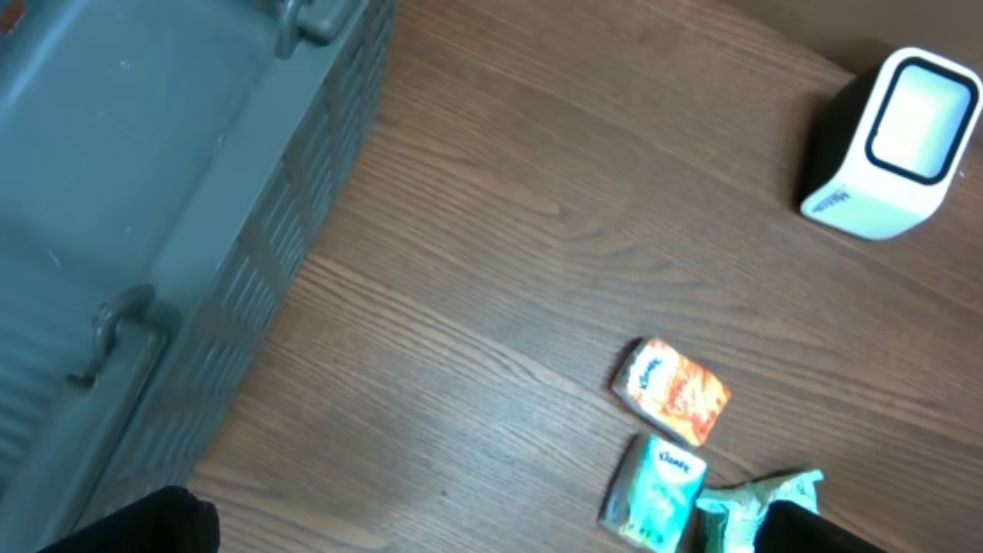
- From this photo, how wide is the snack bag at (675, 392) in inches?
- Just about 2.1 inches.
- Looking at this picture, how long is the snack bag at (675, 392) in inches?
- Best guess, 3.0 inches.
- Calculate the distance from the snack bag at (675, 392) to the grey basket at (139, 130). In inches, please.
- I get 16.6 inches.
